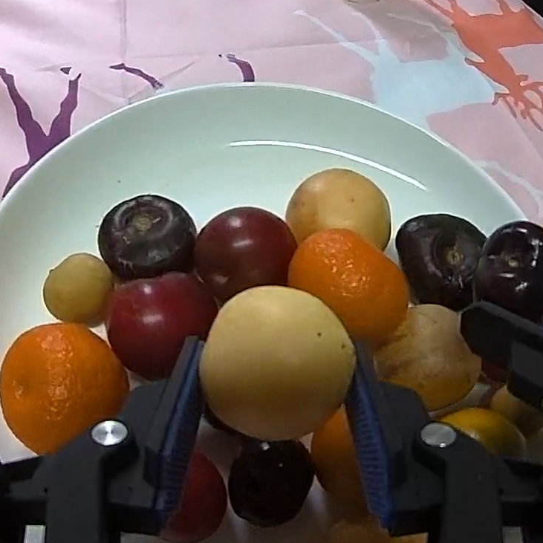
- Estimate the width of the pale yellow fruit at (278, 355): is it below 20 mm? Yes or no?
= No
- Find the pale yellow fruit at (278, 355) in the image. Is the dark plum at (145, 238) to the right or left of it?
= left
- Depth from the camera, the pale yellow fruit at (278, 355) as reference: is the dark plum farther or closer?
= farther
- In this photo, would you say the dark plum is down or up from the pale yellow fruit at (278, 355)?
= up
